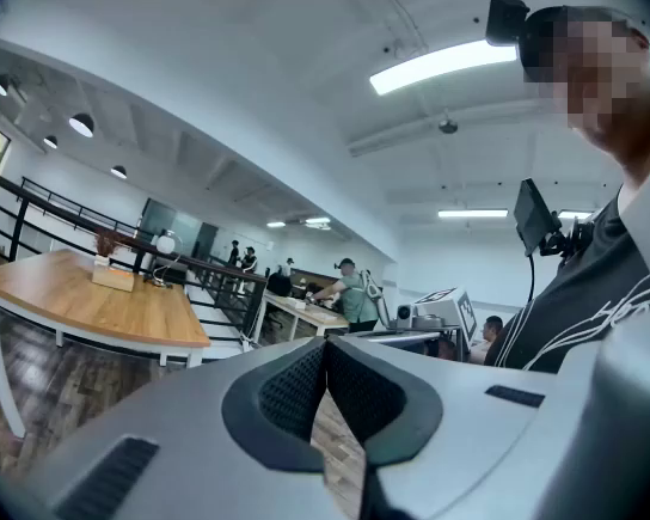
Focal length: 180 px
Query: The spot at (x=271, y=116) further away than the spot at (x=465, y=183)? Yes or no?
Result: No
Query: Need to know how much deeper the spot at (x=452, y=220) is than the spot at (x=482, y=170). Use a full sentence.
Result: How much farther the spot at (x=452, y=220) is than the spot at (x=482, y=170) from the camera: 6.1 ft.
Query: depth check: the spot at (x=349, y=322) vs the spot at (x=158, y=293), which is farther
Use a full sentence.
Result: Ranking the spot at (x=349, y=322) and the spot at (x=158, y=293) by depth, the farther comes out as the spot at (x=349, y=322).
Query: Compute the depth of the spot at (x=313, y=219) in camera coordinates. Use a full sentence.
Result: The camera sees the spot at (x=313, y=219) at a depth of 21.2 ft.
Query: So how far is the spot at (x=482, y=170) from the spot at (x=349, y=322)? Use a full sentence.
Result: A straight line from the spot at (x=482, y=170) to the spot at (x=349, y=322) would be 13.0 ft long.
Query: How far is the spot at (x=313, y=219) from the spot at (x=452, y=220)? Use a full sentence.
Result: The vector from the spot at (x=313, y=219) to the spot at (x=452, y=220) has a length of 15.0 ft.
